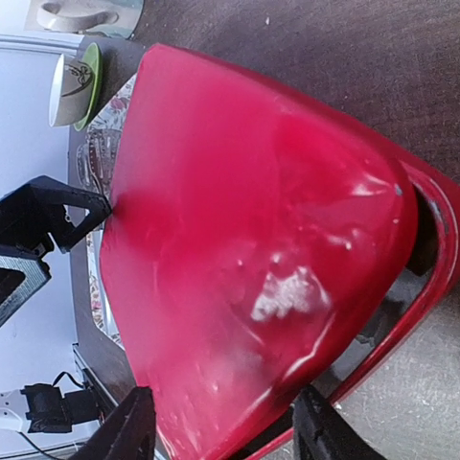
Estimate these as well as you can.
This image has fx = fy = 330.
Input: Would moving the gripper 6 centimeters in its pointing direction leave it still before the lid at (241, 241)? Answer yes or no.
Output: no
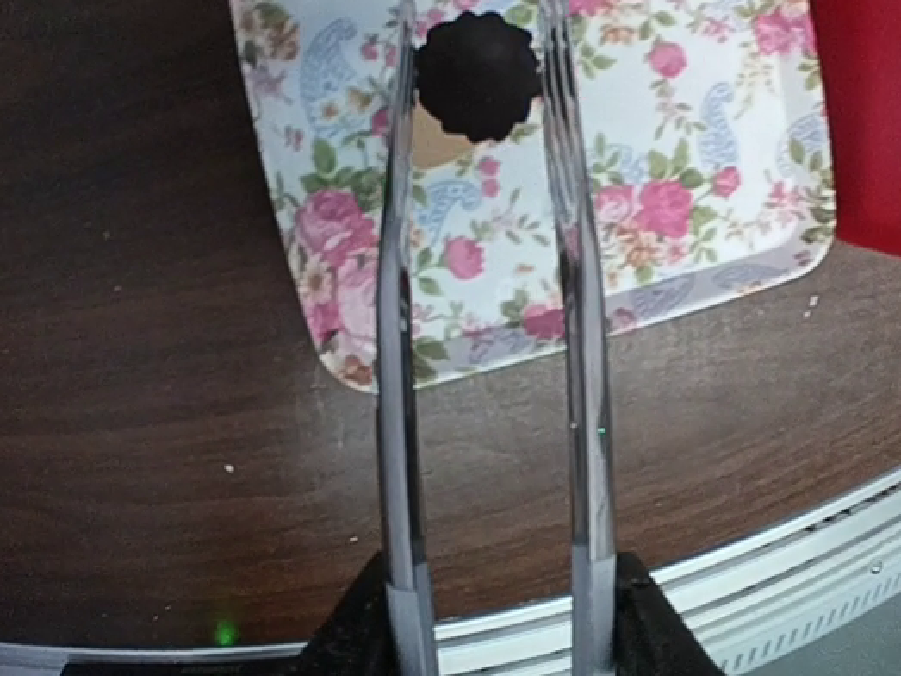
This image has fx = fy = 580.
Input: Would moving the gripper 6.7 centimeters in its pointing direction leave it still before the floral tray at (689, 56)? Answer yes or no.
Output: yes
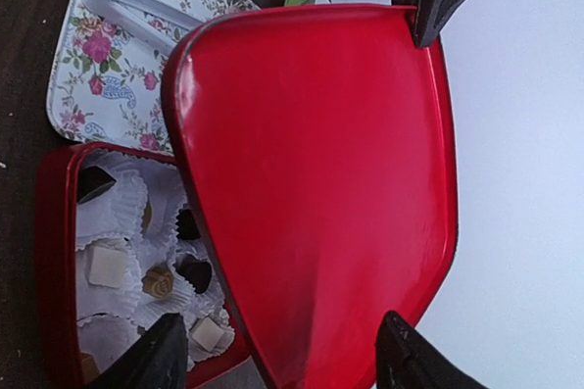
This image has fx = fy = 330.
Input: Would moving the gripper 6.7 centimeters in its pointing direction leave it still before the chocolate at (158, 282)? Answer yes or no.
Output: yes
